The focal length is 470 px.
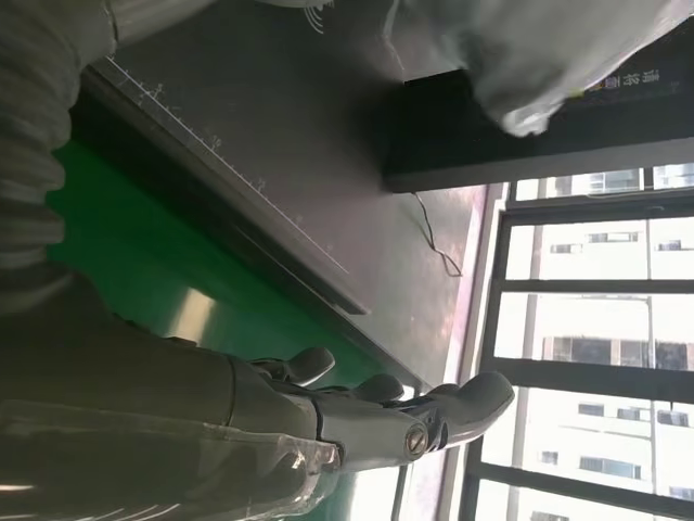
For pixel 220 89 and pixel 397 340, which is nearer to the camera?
pixel 220 89

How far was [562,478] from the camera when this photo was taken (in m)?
2.648

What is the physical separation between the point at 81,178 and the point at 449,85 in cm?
40.1

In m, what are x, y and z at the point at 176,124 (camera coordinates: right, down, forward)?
(-0.112, -0.090, 0.319)

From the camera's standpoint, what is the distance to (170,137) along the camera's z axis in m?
0.319

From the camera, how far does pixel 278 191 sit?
40.3cm

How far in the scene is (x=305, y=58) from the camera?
16.88 inches

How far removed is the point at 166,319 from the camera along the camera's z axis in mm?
418

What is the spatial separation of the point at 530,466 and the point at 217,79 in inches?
119.45

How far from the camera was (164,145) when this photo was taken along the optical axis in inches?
12.60

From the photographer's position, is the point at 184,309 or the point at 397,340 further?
the point at 397,340

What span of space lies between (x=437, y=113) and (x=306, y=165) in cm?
19.8

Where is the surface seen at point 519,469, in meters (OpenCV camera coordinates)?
(1.067, 1.286, 2.770)

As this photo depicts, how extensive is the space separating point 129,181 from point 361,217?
227mm

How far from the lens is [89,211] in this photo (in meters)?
0.365

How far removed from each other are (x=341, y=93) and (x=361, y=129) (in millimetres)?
47

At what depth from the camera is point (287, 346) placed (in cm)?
54.3

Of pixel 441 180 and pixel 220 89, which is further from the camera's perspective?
pixel 441 180

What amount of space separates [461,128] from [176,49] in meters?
0.306

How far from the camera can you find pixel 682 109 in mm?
388

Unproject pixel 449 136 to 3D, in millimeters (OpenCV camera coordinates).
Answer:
(115, -138, 514)
